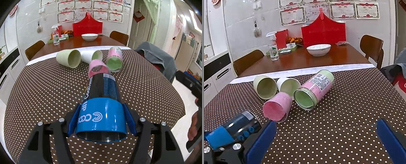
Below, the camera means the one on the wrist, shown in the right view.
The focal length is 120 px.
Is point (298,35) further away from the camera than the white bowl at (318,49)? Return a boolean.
true
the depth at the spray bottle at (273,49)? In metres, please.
0.914m
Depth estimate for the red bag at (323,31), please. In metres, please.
1.094m
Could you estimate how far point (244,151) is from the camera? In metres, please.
0.069m
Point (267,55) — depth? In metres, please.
1.166m
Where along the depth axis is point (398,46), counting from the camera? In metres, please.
1.839m
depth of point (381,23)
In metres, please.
1.123m
